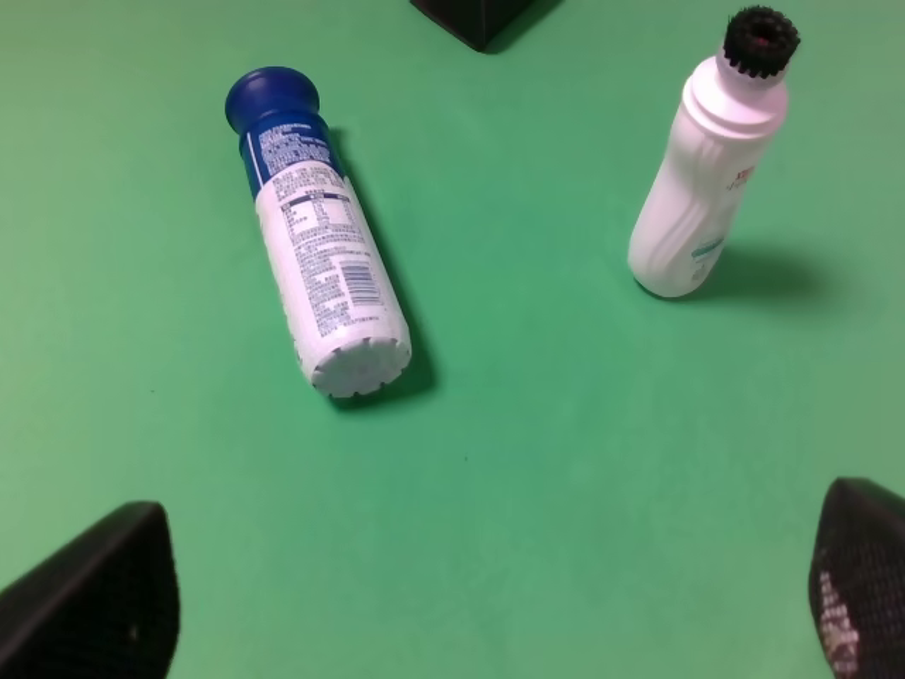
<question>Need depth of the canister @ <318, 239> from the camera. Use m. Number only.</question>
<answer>0.376</answer>
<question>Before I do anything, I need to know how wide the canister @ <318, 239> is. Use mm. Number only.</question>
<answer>47</answer>
